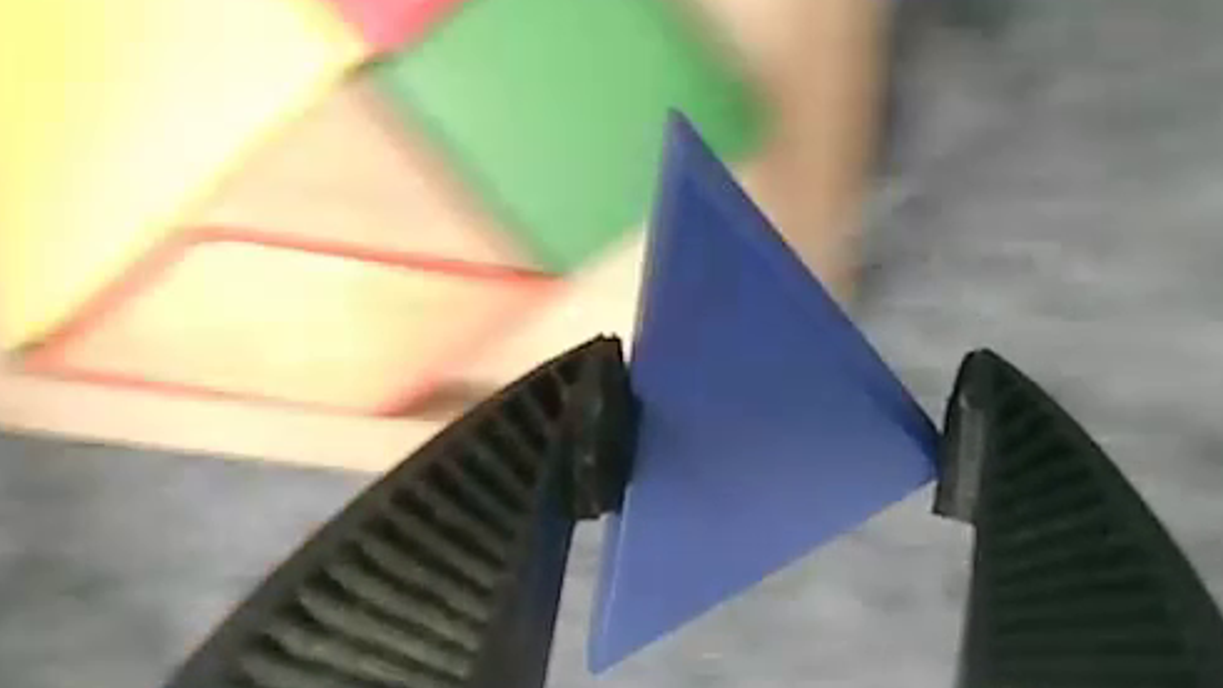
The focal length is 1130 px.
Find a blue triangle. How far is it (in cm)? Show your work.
Location: (783, 432)
Opposite edges: (636, 392), (934, 435)
Apparent span = sqrt((934 - 636)^2 + (435 - 392)^2) = 301 px
True span: about 3.1 cm
Distance from the camera = focal length * true span / apparent span = 1130 * 3.1 / 301 = 11.6 cm
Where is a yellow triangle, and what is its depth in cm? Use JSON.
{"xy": [130, 38], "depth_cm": 14.2}
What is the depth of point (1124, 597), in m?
0.088
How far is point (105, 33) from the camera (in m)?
0.142
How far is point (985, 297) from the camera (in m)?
0.160
